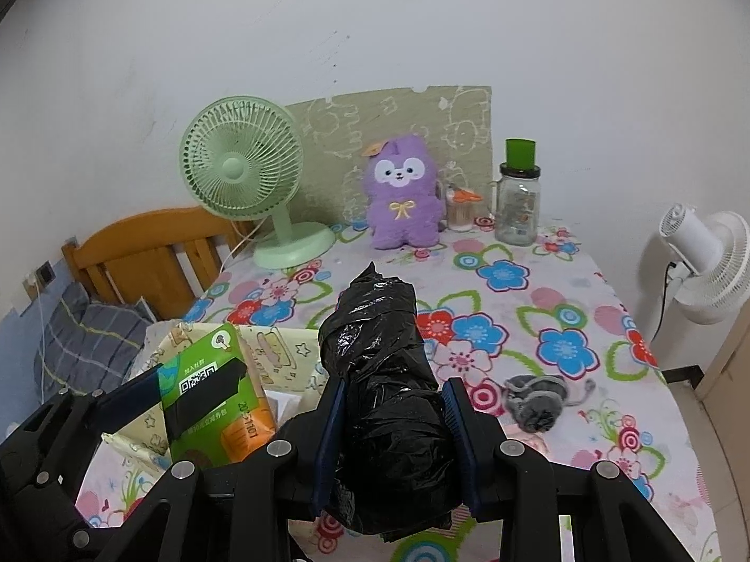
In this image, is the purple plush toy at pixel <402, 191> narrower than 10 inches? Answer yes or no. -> yes
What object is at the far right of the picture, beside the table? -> It is a white electric fan.
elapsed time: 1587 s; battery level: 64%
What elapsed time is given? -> The elapsed time is 1587 s.
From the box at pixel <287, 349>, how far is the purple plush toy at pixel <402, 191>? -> roughly 14.5 inches
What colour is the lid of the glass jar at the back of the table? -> The lid is green.
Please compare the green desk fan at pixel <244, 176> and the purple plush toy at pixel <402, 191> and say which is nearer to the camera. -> the green desk fan
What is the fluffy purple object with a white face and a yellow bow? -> A plush toy
